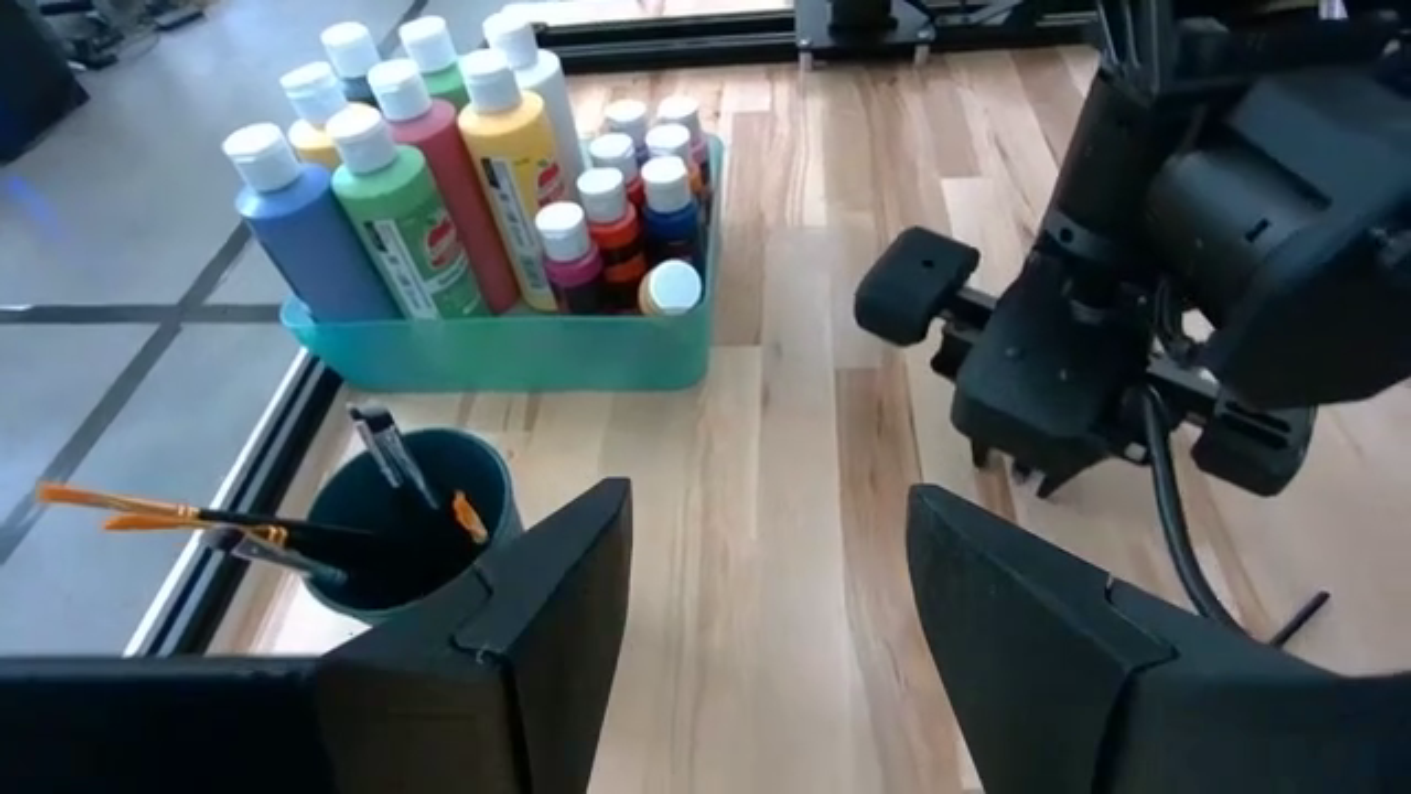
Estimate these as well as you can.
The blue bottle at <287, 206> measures 4.5 cm across.
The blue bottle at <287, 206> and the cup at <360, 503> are 17.1 cm apart.
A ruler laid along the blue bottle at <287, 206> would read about 10.9 cm.
